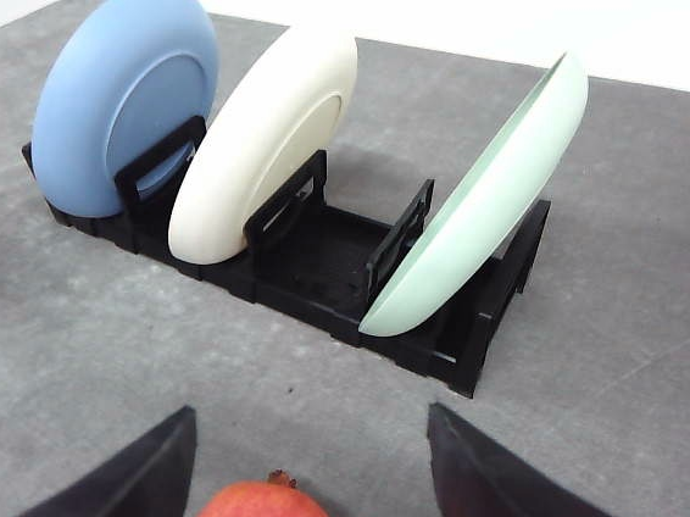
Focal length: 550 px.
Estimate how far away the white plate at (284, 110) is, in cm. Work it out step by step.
Real span ≈ 17.9 cm
Opposite edges: (176, 256), (343, 34)
Apparent span = √((343 − 176)² + (256 − 34)²) = 278 px
Distance = focal length × real span / apparent span = 550 × 17.9 / 278 = 35.4 cm
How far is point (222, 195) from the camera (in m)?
0.337
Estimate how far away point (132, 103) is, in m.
0.397
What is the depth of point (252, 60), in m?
0.726
